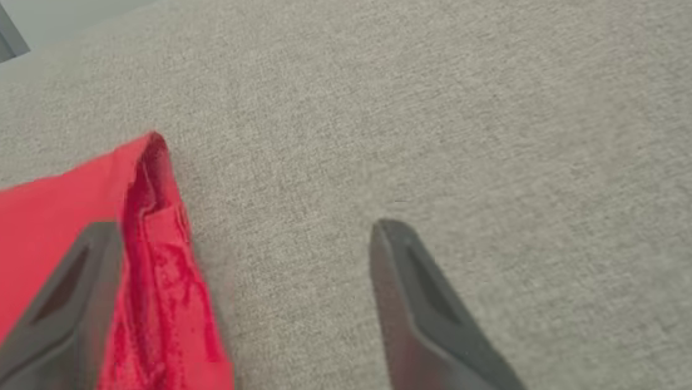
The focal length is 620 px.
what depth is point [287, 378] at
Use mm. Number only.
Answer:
148
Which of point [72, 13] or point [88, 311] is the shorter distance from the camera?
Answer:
point [88, 311]
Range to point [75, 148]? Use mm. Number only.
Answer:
235
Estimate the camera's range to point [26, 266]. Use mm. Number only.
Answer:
162
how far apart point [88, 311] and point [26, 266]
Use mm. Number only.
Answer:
96
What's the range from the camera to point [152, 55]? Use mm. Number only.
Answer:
284
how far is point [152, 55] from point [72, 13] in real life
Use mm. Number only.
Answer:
397
